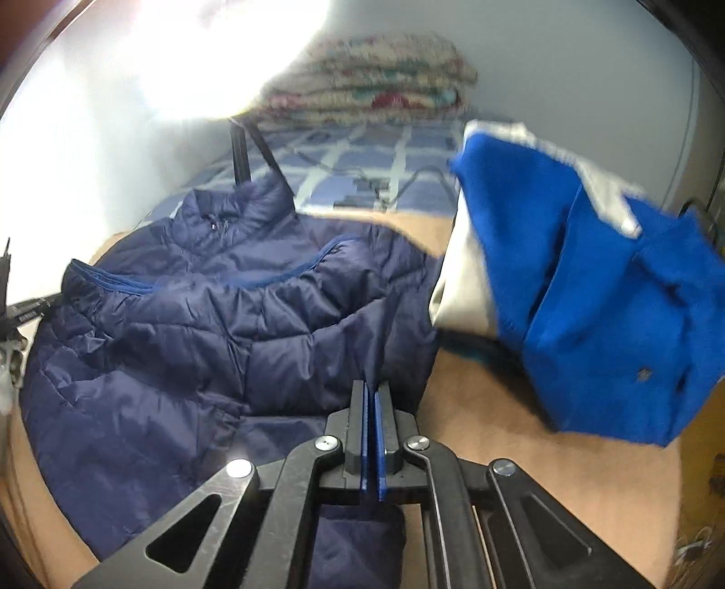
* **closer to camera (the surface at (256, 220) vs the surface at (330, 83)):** The surface at (256, 220).
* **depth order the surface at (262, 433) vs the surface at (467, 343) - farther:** The surface at (467, 343).
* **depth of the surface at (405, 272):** 25.1 cm.
